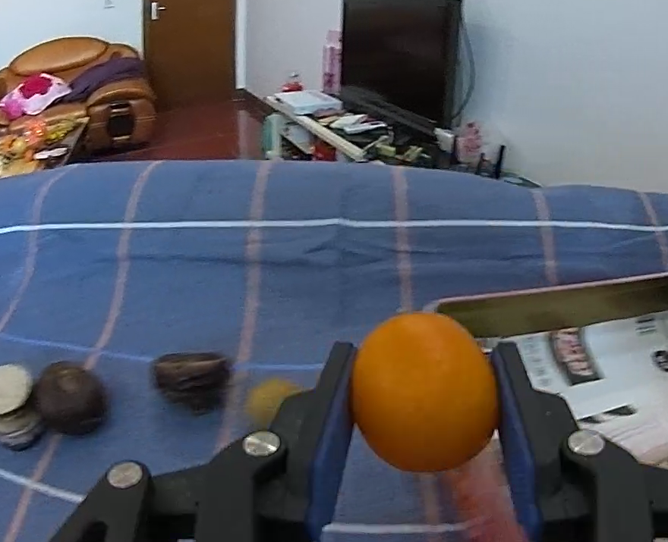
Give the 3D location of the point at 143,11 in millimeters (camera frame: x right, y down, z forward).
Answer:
(-1778, -2170, 3359)

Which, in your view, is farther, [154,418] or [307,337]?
[307,337]

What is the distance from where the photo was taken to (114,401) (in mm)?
214

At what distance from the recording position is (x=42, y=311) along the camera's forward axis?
0.869 ft

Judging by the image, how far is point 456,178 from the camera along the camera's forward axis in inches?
11.36

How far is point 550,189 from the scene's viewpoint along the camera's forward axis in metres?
0.282

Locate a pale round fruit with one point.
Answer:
[7, 396]

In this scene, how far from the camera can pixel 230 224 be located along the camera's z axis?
11.06 inches

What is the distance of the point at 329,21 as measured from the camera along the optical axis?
230.1 centimetres

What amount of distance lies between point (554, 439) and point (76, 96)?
3515 mm

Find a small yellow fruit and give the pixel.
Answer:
[271,397]

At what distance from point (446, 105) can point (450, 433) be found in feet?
4.886

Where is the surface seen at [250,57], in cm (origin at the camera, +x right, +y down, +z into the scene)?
(-79.6, -184.0, 375.5)

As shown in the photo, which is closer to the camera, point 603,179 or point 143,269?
point 143,269

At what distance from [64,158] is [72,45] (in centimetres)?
223.5

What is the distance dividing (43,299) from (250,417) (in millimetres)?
183

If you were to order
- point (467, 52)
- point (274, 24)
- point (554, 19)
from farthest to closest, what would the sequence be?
point (274, 24), point (467, 52), point (554, 19)

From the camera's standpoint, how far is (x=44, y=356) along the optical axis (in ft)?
0.776

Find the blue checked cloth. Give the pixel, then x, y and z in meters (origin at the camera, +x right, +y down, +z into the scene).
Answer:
(210, 267), at (-0.075, -0.002, 0.275)

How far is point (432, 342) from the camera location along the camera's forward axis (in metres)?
0.099
